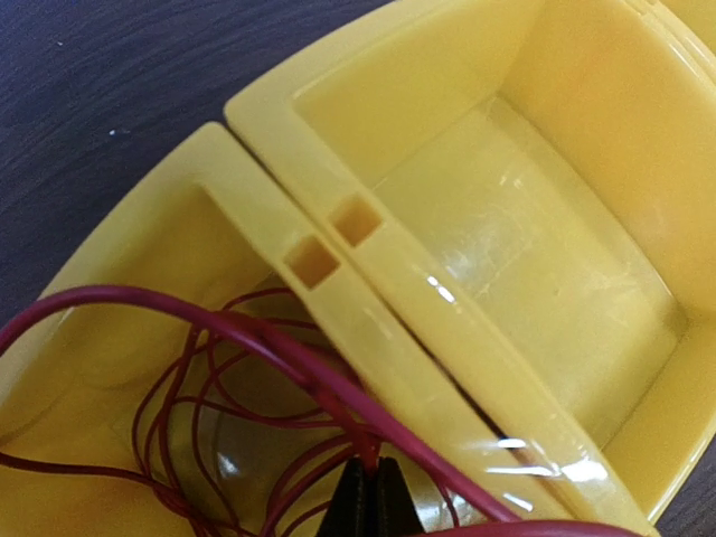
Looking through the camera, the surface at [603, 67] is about 0.10 meters away.
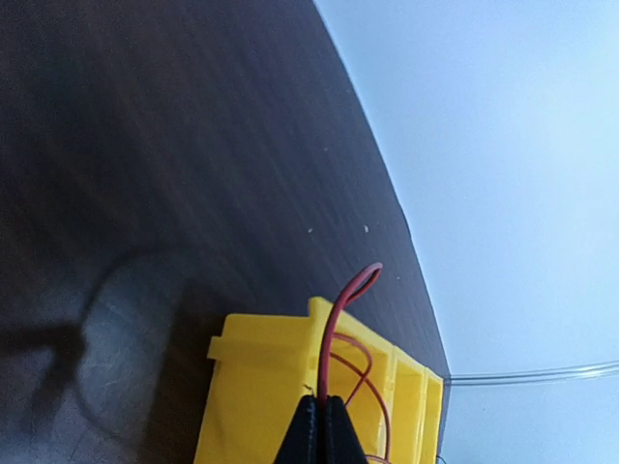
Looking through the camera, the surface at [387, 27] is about 0.43 meters away.
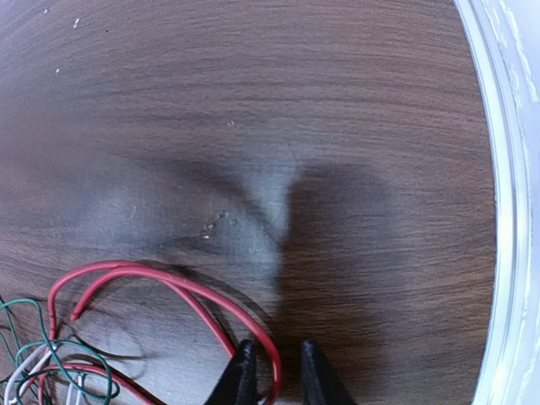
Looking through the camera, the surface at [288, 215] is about 0.10 meters away.
